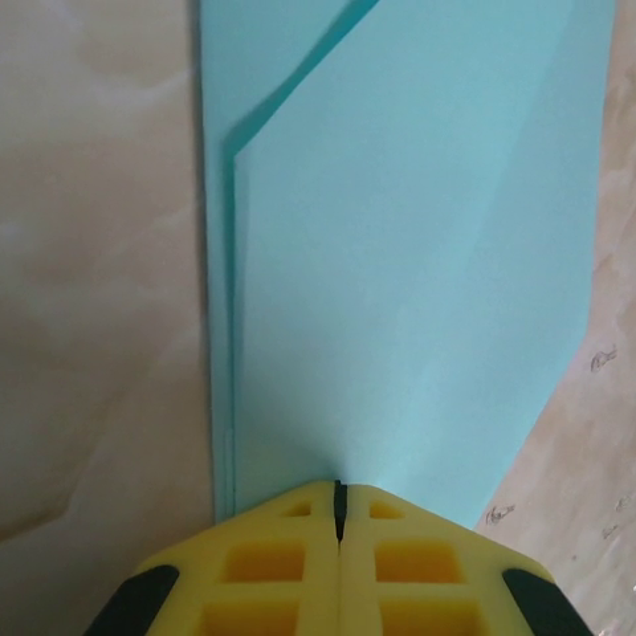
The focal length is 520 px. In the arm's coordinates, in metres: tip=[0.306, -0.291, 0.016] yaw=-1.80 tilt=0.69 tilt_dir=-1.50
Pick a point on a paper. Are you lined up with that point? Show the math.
Paper: pixel (412, 265)
Spot straight below the gripper: (332, 506)
Gap right in the image ≈ 0.016 m
Gap up in the image ≈ 0.043 m
Image right, in the arm's axes = (cos(yaw), sin(yaw)) = (cos(-1.80), sin(-1.80)) = (-0.227, -0.974)
Image up, in the arm's axes = (-sin(yaw), cos(yaw)) = (0.974, -0.227)
Move = gap right × image right + gap up × image up = 0.016 × (-0.227, -0.974) + 0.043 × (0.974, -0.227) = (0.038, -0.025) m
Target = tip + move = (0.306, -0.291) + (0.038, -0.025) = (0.344, -0.316) m
Length of the move = √(0.038² + (-0.025)²) = 0.045 m
Lined up (within 0.02 m)? 0.045 ≥ 0.02, so no
